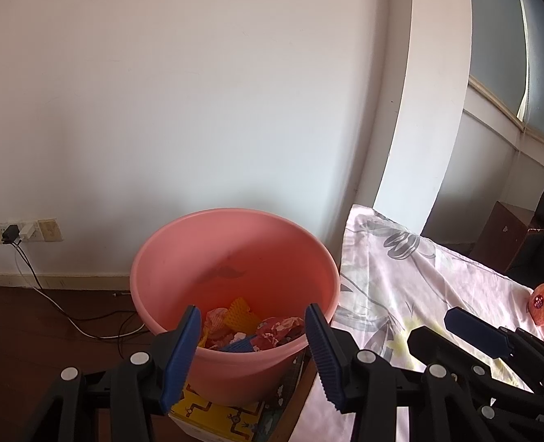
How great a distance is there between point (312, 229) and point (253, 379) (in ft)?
2.168

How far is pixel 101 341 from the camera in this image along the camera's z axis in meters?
0.618

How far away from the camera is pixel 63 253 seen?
66.5 centimetres

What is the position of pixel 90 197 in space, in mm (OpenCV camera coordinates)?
(-533, -83, 603)

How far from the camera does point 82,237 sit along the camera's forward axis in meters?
0.659

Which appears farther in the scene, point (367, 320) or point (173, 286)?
point (173, 286)

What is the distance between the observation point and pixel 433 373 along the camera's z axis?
0.060 meters

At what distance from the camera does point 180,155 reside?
0.619 meters

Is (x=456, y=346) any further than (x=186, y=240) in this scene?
No

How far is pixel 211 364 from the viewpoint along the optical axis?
17.0 cm

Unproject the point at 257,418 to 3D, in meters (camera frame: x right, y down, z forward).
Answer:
(-0.017, 0.303, 0.300)

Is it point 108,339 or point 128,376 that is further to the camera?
point 108,339

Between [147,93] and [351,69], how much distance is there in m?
0.530

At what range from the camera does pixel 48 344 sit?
534 mm

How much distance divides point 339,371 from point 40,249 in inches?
40.47

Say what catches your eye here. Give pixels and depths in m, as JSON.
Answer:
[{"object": "yellow printed box", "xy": [215, 419], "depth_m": 0.289}, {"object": "pink bucket", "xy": [237, 264], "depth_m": 0.388}]

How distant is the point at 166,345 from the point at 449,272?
437 mm

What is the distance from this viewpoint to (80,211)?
613 millimetres
